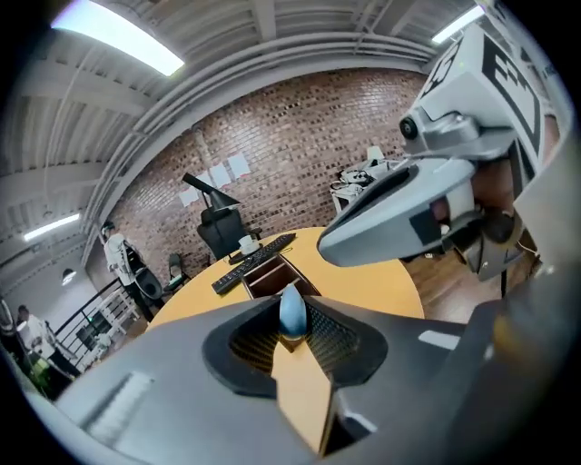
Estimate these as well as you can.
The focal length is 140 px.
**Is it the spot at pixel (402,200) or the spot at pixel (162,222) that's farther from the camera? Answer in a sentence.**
My answer is the spot at pixel (162,222).

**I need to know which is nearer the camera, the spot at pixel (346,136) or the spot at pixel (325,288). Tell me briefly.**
the spot at pixel (325,288)

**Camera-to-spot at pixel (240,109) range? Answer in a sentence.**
It's roughly 4.5 feet from the lens.

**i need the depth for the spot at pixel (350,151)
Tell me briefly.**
5.2 feet, roughly.

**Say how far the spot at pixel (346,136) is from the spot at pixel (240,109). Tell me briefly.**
~4.7 feet

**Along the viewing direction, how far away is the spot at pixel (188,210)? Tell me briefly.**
Around 5.9 feet.

